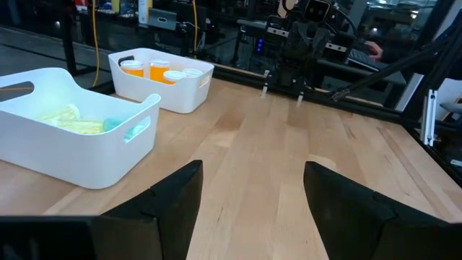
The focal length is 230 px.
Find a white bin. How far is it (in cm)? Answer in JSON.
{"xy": [89, 159], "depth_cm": 25.4}
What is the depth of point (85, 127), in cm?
35.5
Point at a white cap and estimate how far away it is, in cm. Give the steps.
Location: (172, 75)
Endpoints: (163, 76), (185, 76)
Size in pixels = 185 - 163 = 22 px
Actual size ≈ 4.4 cm
Depth = focal length × actual size / size in pixels = 230 × 4.4 / 22 = 46.0 cm
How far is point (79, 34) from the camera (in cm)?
368.6
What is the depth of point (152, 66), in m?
0.51
